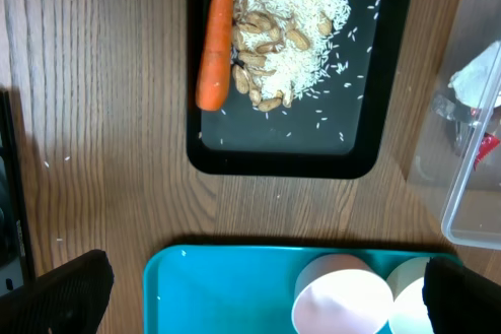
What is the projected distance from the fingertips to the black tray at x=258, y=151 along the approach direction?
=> 24.9 centimeters
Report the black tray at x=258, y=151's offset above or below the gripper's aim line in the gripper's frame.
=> 8.4 centimeters down
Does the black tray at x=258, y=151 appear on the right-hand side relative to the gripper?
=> Nope
